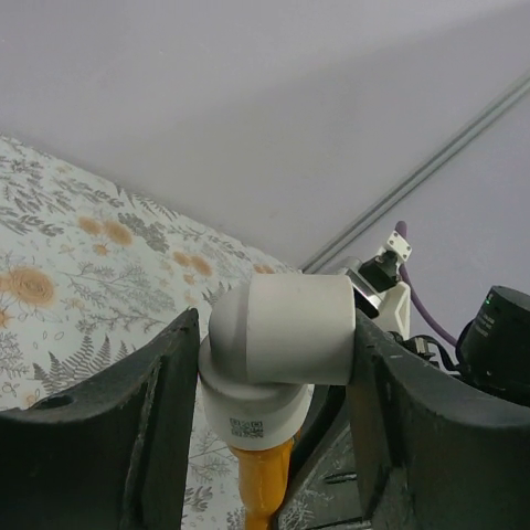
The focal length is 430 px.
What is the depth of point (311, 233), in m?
0.95
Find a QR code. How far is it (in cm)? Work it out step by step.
Position in the image: (243, 430)
Endpoints: (231, 428), (263, 428)
Apparent size = 263 − 231 = 32 px
Physical size ≈ 1.1 cm
Distance from the camera = focal length × physical size ÷ apparent size = 430 × 1.1 ÷ 32 = 14.8 cm
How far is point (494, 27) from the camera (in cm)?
72.4
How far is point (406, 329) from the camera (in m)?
0.29
